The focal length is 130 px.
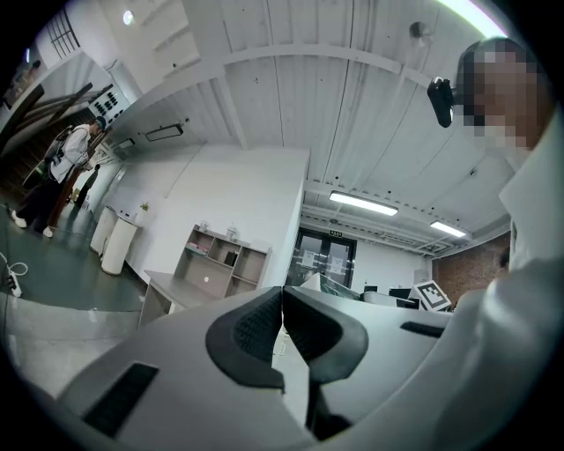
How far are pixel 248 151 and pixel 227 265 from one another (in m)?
1.730

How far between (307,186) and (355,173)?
88.3cm

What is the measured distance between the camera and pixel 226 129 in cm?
184.7

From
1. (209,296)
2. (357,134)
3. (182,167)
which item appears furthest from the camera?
(182,167)

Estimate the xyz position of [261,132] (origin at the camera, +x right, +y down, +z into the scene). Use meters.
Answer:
(-0.301, -1.388, 1.785)

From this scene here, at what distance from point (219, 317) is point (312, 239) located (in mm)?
4093

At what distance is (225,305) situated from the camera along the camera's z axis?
0.245ft

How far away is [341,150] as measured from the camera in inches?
66.83

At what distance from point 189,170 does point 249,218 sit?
154.3 centimetres

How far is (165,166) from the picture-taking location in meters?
2.089

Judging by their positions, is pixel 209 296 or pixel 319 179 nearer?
pixel 209 296

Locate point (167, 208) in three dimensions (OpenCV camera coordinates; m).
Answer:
(-1.683, -0.232, 1.633)

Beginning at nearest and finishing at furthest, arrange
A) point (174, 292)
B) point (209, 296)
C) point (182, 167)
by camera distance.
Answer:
point (174, 292), point (209, 296), point (182, 167)

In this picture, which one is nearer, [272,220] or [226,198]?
[272,220]

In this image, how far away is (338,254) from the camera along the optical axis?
12.427 ft

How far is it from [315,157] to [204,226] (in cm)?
187.8

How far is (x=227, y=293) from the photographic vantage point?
1.077 metres

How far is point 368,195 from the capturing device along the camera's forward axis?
7.470 ft

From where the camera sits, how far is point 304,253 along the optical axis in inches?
152.35

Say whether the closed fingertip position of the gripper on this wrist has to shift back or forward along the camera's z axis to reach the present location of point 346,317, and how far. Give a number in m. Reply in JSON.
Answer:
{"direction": "back", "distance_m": 0.051}

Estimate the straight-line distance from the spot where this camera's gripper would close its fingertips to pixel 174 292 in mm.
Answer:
1250

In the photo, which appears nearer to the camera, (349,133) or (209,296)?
(209,296)

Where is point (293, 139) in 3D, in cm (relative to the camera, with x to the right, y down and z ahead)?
(17.5, -125.0, 178.2)

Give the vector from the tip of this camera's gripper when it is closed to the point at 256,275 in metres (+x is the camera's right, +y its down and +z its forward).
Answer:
(-0.245, 0.433, 1.092)

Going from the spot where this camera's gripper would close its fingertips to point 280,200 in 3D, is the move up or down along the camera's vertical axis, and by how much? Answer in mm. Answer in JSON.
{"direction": "up", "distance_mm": 323}

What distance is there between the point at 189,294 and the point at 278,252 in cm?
89.9

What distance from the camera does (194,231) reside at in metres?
1.321
